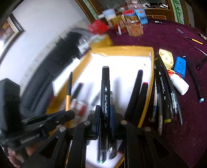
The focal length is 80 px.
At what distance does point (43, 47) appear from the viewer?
0.881 metres

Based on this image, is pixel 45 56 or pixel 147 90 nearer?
pixel 147 90

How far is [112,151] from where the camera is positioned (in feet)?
0.328

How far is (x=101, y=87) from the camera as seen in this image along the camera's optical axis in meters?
0.125

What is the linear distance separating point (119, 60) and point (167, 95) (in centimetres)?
17.0

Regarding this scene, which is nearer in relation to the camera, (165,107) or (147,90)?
(165,107)

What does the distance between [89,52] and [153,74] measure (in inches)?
9.06

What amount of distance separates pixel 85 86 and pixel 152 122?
0.644 ft

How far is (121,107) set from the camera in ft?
0.503

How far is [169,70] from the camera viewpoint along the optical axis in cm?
13.5

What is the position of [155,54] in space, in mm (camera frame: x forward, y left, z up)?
(196, -163, 103)

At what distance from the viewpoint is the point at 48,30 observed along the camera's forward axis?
83.3cm

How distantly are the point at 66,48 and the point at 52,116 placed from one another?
47.50 inches

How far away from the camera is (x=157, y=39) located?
233mm

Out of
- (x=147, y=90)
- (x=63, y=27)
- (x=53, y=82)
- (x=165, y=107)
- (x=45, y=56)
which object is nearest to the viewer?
(x=165, y=107)

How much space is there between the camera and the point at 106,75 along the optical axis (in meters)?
0.133

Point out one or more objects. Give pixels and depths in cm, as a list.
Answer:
- gold-rimmed white tray [129,51]: 20.7 cm

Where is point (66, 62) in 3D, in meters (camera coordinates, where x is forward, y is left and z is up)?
(1.011, 0.547, 0.363)
